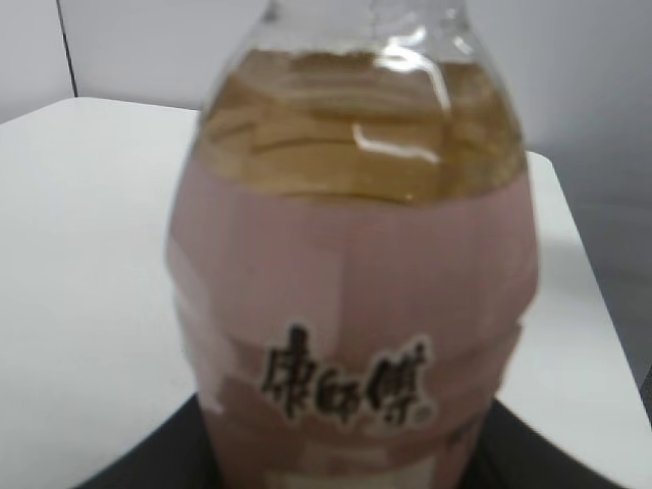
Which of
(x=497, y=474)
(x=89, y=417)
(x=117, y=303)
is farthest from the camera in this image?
(x=117, y=303)

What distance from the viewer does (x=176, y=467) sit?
0.07 m

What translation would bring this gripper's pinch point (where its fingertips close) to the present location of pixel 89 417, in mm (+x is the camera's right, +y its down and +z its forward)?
(-101, 43, 90)

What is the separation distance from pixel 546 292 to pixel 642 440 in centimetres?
10.0

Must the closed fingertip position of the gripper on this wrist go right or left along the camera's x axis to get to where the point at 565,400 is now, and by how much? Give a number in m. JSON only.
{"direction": "right", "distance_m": 0.105}

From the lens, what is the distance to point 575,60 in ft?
1.48

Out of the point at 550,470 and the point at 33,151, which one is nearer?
the point at 550,470

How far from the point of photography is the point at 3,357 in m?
0.24

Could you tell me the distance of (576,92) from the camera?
463 millimetres

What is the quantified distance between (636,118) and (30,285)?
0.50 meters

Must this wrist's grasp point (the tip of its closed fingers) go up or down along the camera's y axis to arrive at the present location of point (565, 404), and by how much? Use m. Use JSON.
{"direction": "down", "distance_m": 0.044}

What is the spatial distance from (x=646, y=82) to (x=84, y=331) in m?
0.48

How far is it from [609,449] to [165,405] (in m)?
0.19

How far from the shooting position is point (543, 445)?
0.08 metres

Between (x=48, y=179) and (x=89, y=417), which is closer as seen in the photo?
(x=89, y=417)

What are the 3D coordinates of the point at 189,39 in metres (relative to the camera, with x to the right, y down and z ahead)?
(-0.143, -0.199, 0.531)

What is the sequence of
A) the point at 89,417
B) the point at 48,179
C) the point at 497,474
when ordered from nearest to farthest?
the point at 497,474 → the point at 89,417 → the point at 48,179

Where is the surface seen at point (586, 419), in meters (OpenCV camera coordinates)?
(0.113, 0.083, 0.220)

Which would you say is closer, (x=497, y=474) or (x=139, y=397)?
(x=497, y=474)

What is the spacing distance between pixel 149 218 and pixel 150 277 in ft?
0.24

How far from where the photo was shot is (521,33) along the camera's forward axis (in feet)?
1.49

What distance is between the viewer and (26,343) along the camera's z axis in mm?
244

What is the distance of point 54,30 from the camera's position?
559mm

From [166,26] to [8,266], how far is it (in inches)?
13.05

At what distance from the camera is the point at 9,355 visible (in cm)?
23.7

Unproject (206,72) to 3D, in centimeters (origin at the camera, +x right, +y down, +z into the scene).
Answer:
(-13.0, -16.8, 54.6)

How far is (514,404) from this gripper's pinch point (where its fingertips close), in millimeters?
140
